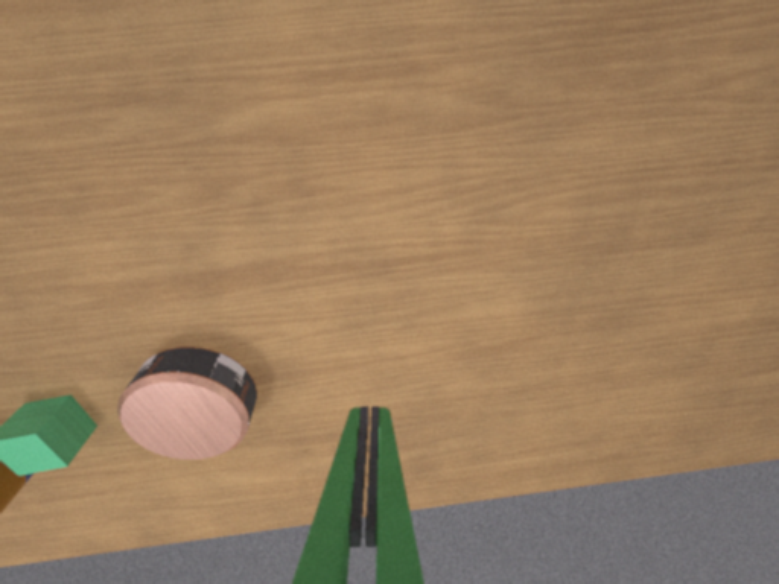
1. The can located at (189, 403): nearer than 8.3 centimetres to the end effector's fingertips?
No
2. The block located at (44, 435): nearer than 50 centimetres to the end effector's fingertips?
Yes
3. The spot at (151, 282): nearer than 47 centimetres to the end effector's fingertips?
Yes
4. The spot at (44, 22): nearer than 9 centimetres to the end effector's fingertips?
No
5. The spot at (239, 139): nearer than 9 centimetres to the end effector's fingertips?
No
